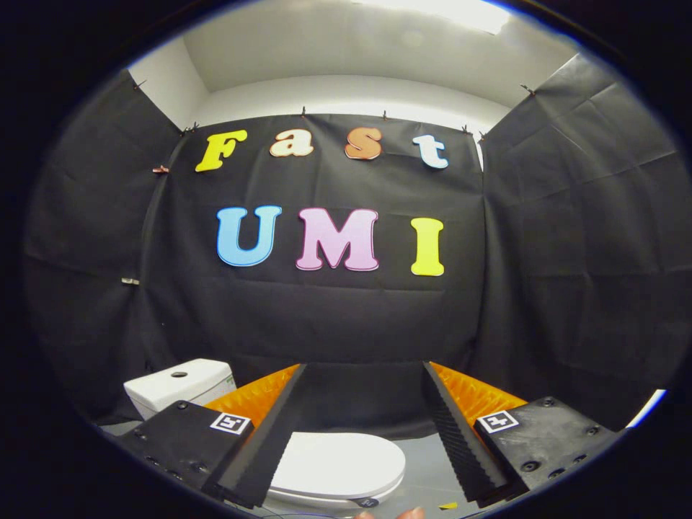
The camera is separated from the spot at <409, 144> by 1.159 m.
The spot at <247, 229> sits 1.021 m from the camera.
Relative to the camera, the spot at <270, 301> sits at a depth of 0.944 m.
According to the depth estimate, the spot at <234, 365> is 0.891 m from the camera.
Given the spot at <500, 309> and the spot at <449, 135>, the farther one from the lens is the spot at <449, 135>.
